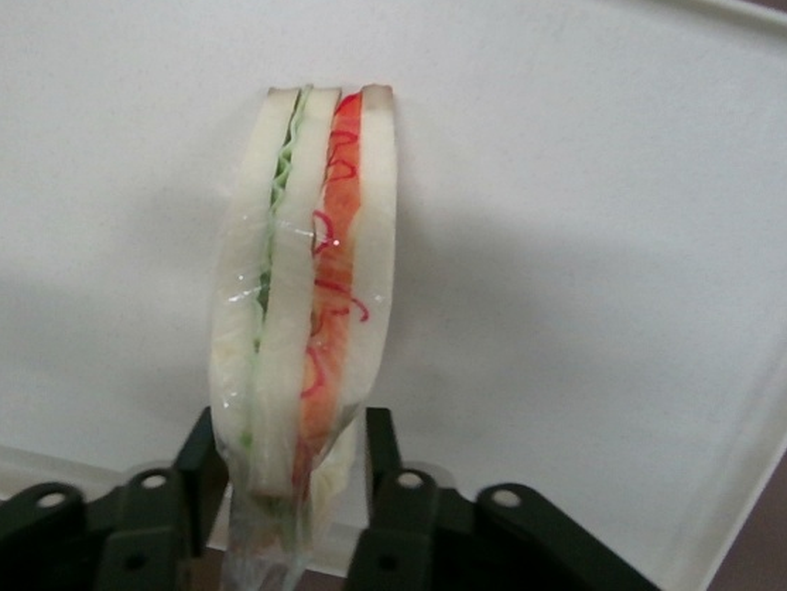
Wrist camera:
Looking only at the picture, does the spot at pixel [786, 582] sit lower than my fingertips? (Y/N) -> Y.
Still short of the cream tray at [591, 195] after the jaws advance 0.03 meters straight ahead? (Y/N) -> Y
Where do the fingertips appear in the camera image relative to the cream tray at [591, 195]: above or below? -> The fingertips appear below the cream tray at [591, 195] in the camera image.
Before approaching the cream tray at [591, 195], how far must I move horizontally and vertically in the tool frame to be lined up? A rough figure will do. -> You'd move 11 centimeters to the right and 7 centimeters up.
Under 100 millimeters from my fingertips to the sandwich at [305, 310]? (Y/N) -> Y
